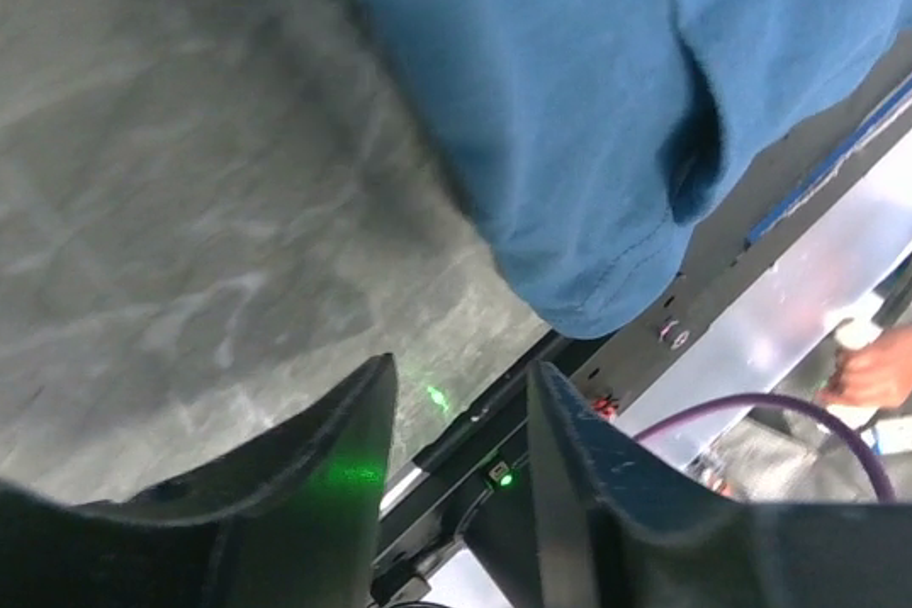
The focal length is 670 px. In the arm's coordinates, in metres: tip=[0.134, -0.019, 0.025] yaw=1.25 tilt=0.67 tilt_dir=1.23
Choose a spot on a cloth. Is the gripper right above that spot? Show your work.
Cloth: pixel (600, 46)
Spot straight below the gripper: (400, 306)
Error right in the image ≈ 0.047 m
Error up in the image ≈ 0.057 m
Image right, in the arm's axes = (cos(yaw), sin(yaw)) = (cos(1.25), sin(1.25)) = (0.315, 0.949)
Image up, in the arm's axes = (-sin(yaw), cos(yaw)) = (-0.949, 0.315)
Move = error right × image right + error up × image up = 0.047 × (0.315, 0.949) + 0.057 × (-0.949, 0.315) = (-0.039, 0.063) m
New position = tip + move = (0.134, -0.019) + (-0.039, 0.063) = (0.095, 0.044) m
Length of the move = √((-0.039)² + 0.063²) = 0.074 m
Lined up (within 0.02 m)? 0.074 ≥ 0.02, so no
